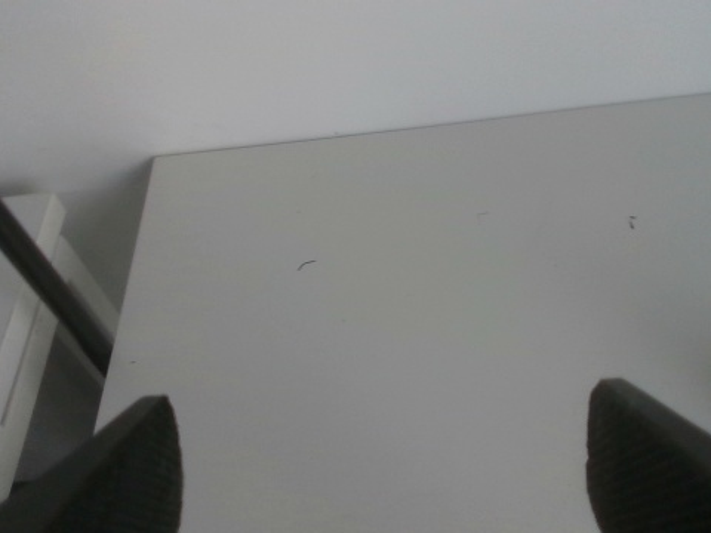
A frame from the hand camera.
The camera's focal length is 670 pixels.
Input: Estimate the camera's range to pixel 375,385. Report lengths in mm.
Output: I'd estimate 458 millimeters.
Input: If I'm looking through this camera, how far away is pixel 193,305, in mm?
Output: Pixel 193,305 sits about 527 millimeters away.
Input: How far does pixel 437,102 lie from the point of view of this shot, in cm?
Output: Pixel 437,102 sits about 60.5 centimeters away.
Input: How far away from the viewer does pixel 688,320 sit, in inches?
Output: Depth: 18.0 inches.
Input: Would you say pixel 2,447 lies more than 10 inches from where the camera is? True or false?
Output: true
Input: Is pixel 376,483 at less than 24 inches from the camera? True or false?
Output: true
